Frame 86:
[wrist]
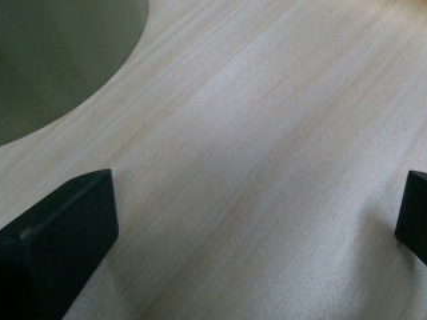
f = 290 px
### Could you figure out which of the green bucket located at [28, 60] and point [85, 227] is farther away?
The green bucket located at [28, 60], I'd say.

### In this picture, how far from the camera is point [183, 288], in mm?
Point [183, 288] sits about 91 mm away.

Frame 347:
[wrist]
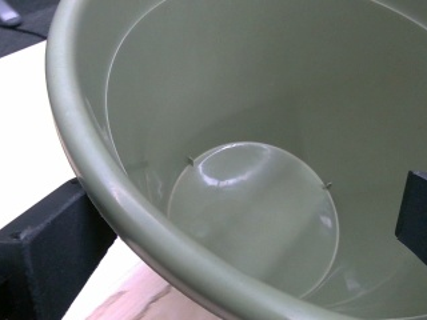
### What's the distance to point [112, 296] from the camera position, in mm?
Depth: 234 mm.

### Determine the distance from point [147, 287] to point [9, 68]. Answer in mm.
The distance is about 309 mm.

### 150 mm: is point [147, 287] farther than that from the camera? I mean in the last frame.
Yep

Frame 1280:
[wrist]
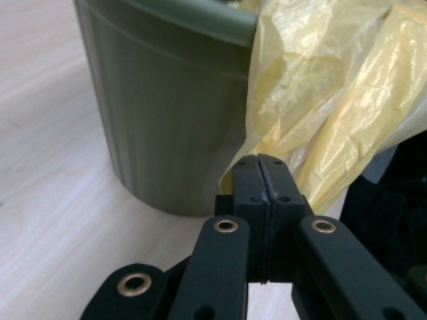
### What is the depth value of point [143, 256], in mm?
Roughly 242 mm from the viewpoint.

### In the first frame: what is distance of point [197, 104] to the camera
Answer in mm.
Close to 123 mm.

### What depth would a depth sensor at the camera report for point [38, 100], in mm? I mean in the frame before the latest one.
About 336 mm from the camera.

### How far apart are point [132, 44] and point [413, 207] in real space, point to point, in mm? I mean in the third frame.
Just about 487 mm.

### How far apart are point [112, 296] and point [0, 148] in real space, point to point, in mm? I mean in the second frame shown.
Somewhere around 190 mm.

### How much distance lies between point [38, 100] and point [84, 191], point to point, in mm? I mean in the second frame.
The distance is about 320 mm.

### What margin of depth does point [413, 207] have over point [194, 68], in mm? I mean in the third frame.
Point [413, 207] is 300 mm farther back.

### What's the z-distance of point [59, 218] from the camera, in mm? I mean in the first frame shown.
Looks like 64 mm.

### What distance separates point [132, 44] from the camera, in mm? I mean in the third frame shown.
Its depth is about 143 mm.

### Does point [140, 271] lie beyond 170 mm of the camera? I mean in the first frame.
Nope

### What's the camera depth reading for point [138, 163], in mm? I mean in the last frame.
225 mm or so.

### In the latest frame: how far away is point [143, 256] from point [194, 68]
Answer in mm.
Somewhere around 166 mm.

